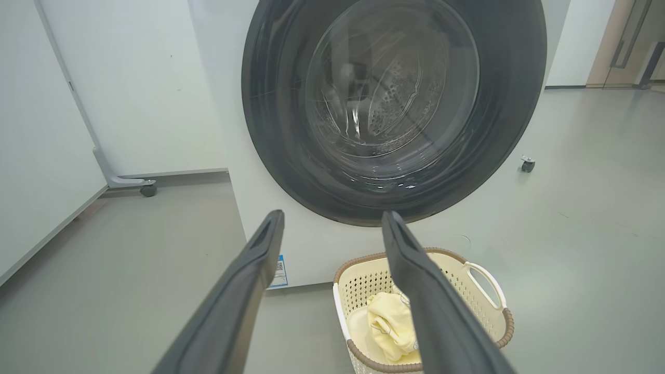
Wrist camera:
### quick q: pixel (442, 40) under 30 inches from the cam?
Yep.

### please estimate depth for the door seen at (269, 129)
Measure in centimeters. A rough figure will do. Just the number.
40

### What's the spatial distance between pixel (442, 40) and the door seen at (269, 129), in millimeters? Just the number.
310

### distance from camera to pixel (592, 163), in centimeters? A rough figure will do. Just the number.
120

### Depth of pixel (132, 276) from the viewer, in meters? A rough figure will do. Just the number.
0.70

